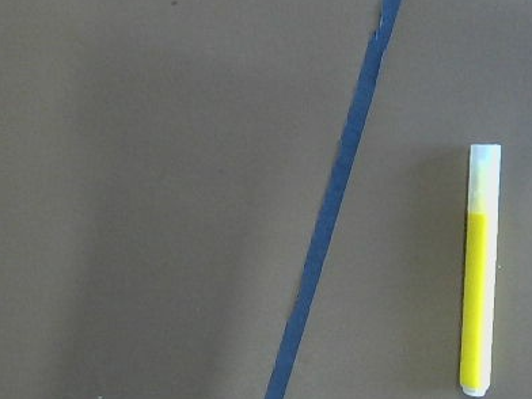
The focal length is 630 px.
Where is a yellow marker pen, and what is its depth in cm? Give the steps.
Location: (478, 307)
Edge pixels: (474, 397), (485, 144)
Size in the image = sqrt((485 - 474)^2 + (397 - 144)^2) = 253 px
True size ≈ 13.5 cm
Depth = focal length * true size / size in the image = 630 * 13.5 / 253 = 33.6 cm
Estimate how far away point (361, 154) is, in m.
0.335
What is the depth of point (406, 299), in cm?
34.0
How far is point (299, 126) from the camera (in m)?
0.334
